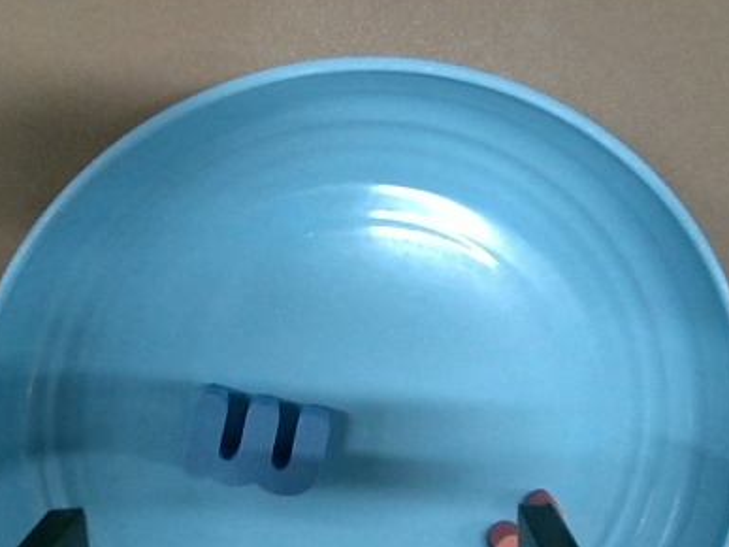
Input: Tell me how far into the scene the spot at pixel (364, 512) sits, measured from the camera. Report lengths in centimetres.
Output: 20.9
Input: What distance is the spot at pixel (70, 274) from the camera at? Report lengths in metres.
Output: 0.177
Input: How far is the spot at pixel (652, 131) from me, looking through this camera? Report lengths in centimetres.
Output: 20.0
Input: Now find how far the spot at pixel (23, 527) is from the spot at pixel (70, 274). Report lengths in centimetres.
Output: 6.7
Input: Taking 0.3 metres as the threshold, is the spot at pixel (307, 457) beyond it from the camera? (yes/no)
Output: No.
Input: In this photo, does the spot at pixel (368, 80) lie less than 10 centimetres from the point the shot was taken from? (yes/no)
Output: No.
